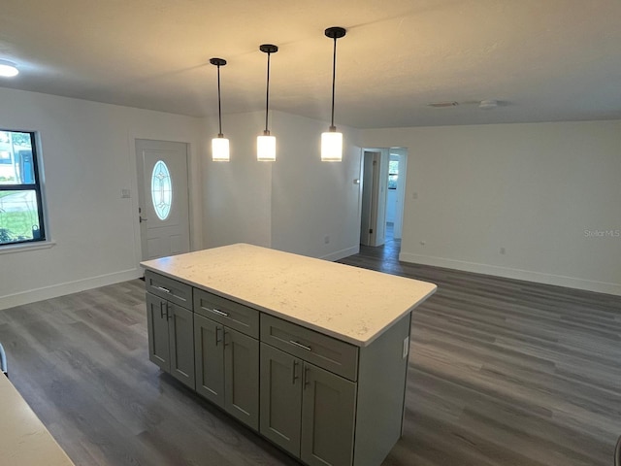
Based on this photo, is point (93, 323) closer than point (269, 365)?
No

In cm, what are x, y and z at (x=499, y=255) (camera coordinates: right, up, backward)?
(303, -37, -571)

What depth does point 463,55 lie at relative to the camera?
2436mm

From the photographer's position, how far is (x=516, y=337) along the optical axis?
356 centimetres

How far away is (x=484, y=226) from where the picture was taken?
5.77 metres

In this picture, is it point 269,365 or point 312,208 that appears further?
point 312,208

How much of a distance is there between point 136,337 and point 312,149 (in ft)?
11.7

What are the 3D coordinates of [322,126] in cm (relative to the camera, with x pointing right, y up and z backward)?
(19, 168, -563)

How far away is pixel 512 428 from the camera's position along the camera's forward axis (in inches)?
90.9

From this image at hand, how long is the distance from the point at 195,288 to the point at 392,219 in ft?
28.8

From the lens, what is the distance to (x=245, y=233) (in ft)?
17.3

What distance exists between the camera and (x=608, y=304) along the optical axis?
455 centimetres

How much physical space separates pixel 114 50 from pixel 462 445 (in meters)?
3.43

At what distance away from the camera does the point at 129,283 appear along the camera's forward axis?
491cm

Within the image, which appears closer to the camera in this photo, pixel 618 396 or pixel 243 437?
pixel 243 437

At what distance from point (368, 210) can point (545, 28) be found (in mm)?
5832

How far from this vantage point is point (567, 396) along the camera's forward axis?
2.64 meters

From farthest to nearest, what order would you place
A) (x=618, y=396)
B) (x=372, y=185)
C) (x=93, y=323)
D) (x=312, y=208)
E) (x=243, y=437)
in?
1. (x=372, y=185)
2. (x=312, y=208)
3. (x=93, y=323)
4. (x=618, y=396)
5. (x=243, y=437)

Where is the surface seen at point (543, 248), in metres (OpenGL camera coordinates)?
(3.50, -0.23, -5.34)

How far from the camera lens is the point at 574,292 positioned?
497 centimetres

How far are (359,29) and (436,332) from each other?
2.87m

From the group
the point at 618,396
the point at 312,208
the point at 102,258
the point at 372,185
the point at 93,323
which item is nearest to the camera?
the point at 618,396

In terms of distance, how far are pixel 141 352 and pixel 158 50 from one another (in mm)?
2431
